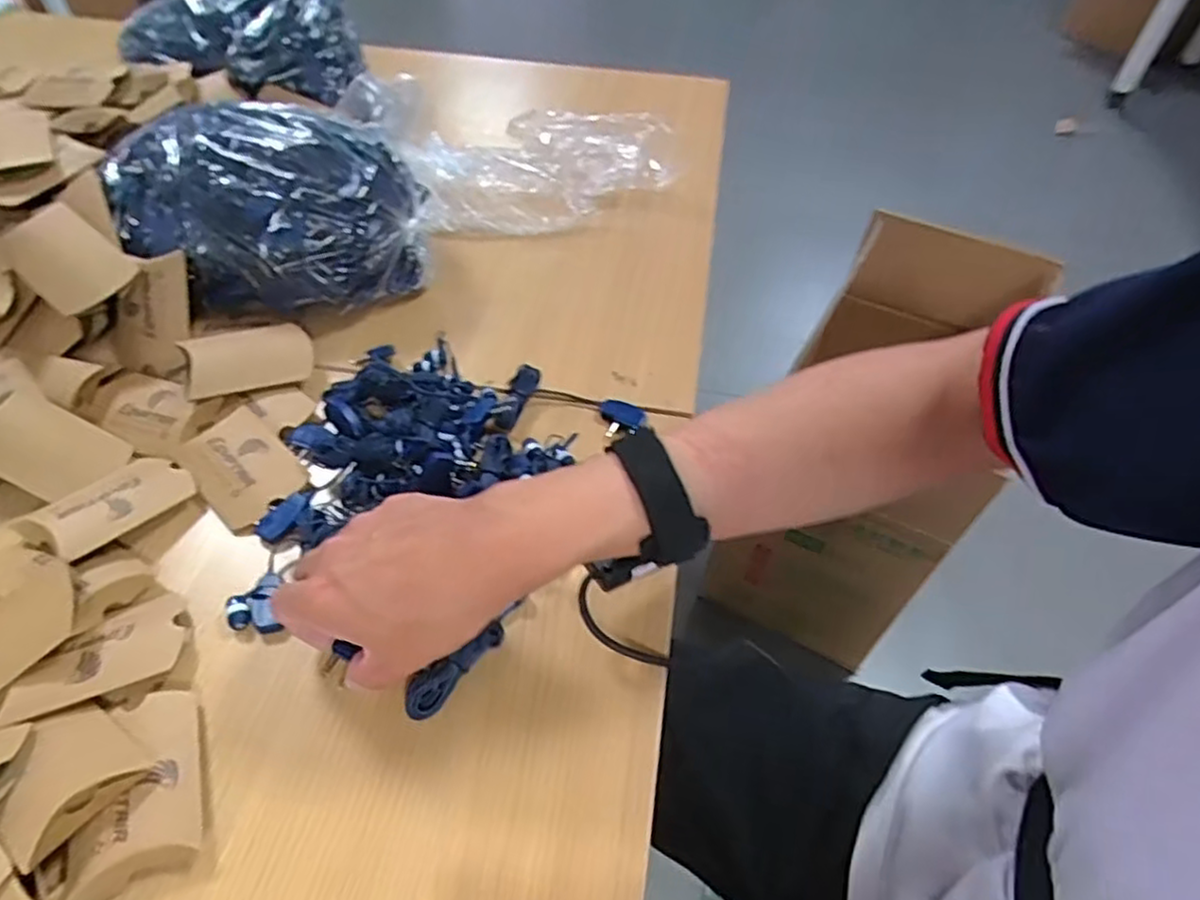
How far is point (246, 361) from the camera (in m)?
0.49
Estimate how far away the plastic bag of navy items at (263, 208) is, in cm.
54.3
